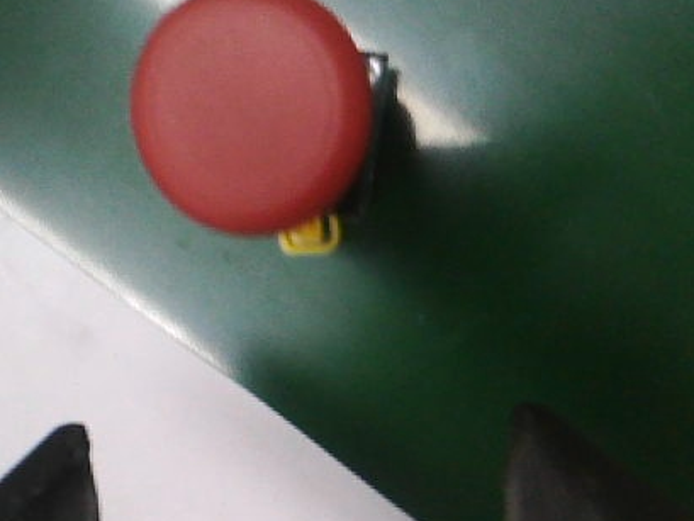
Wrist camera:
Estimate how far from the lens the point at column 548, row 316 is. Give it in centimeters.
20cm

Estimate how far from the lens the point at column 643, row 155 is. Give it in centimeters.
19cm

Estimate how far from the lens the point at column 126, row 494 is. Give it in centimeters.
29cm

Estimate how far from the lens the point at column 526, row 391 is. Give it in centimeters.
20cm

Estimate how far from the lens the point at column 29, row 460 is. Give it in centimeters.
10cm

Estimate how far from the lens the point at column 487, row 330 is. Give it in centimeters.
20cm

